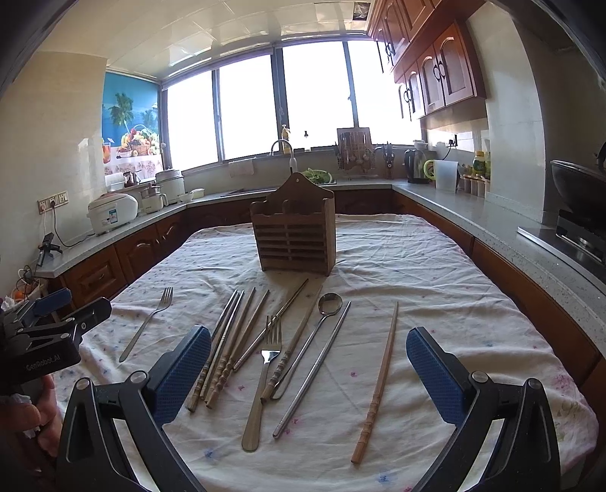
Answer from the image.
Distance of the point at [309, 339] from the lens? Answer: The point at [309, 339] lies at roughly 272 millimeters from the camera.
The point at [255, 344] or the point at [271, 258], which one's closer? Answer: Of the point at [271, 258] and the point at [255, 344], nearest the camera position is the point at [255, 344].
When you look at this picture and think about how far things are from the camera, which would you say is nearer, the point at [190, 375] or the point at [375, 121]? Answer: From the camera's viewpoint, the closer of the point at [190, 375] and the point at [375, 121] is the point at [190, 375].
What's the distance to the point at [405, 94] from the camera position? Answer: The depth of the point at [405, 94] is 1329 millimeters.
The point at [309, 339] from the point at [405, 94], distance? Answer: As the crow flies, the point at [309, 339] to the point at [405, 94] is 1874 millimeters.
